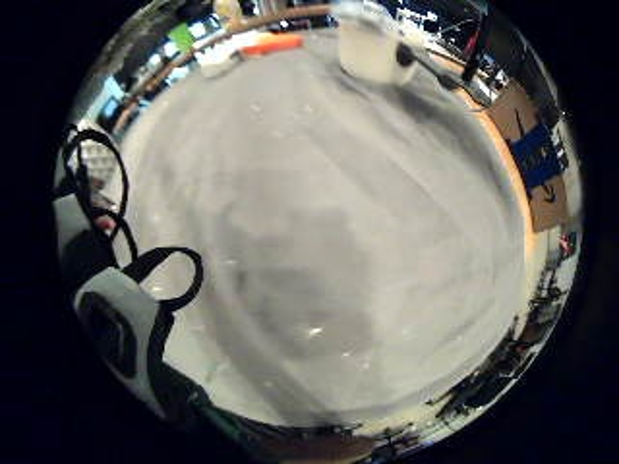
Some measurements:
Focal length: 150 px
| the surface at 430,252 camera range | 10 cm |
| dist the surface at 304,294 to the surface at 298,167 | 10 cm |
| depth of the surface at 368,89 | 14 cm |
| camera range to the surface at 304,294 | 10 cm |
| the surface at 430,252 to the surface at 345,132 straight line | 13 cm |
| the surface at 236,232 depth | 11 cm |
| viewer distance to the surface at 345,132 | 13 cm |
